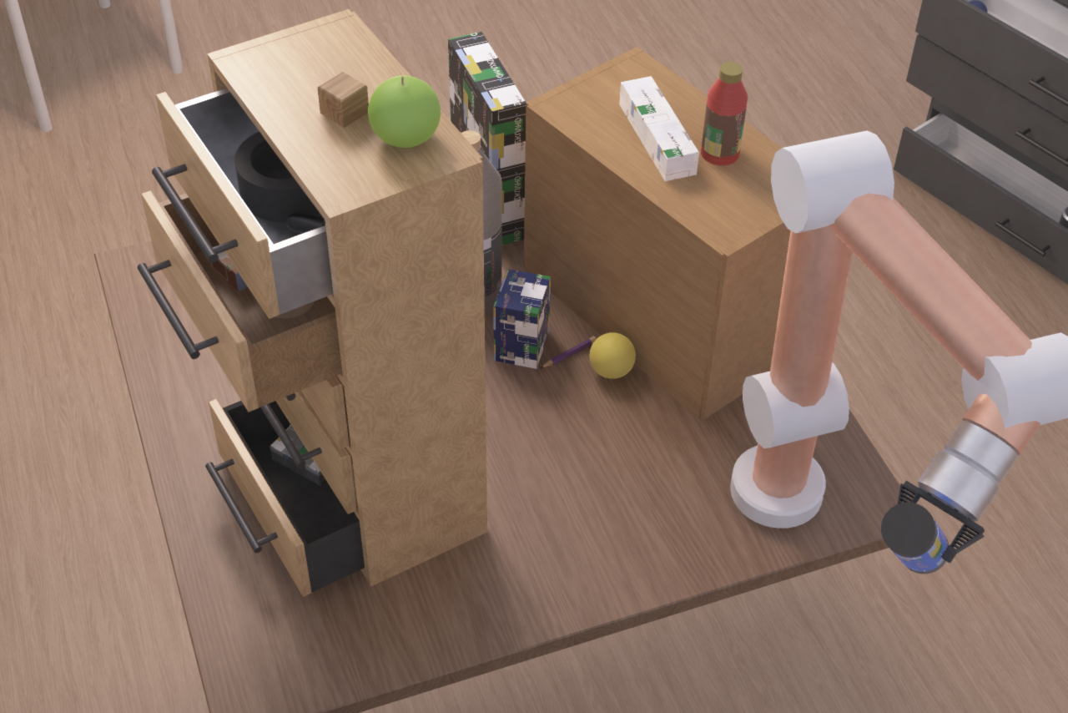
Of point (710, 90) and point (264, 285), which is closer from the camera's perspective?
point (264, 285)

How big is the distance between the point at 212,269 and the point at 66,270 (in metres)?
1.824

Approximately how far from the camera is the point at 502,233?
2407 mm

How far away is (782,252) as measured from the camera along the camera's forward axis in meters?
2.043

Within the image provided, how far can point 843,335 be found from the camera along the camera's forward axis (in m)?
3.404

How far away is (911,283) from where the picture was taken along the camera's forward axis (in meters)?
1.683

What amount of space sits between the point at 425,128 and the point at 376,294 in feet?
0.616

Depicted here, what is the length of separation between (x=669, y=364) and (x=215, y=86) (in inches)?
30.81

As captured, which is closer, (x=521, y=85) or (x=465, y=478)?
(x=465, y=478)

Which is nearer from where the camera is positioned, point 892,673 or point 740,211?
point 740,211

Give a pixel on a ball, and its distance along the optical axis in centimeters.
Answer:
[612, 356], 218.9 centimeters

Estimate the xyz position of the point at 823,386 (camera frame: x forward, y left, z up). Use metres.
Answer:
(1.907, -0.360, -0.038)

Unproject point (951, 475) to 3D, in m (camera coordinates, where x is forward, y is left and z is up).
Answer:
(1.672, -0.455, -0.129)

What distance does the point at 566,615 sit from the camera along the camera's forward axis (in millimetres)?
1959

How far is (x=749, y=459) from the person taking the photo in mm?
2093

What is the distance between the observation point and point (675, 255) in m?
2.037

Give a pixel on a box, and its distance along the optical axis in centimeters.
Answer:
(521, 318), 217.8 centimeters

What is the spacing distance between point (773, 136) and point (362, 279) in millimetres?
2452

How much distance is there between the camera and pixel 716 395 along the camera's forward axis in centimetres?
216.5
